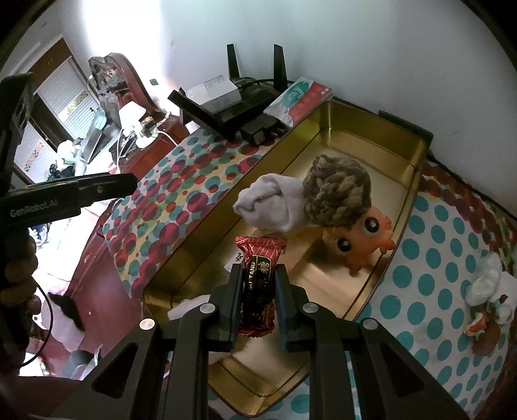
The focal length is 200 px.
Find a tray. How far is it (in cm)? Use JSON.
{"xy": [259, 373], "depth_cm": 14.8}
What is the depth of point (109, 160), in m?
0.977
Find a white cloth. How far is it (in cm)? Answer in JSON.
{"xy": [271, 204], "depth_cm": 15.2}
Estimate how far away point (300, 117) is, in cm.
27.1
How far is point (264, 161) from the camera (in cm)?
20.7
